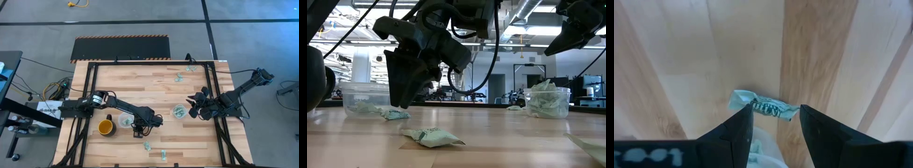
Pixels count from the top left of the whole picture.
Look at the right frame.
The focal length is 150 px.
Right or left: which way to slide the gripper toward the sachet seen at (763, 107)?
Left
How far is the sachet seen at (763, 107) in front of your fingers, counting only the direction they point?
12 millimeters
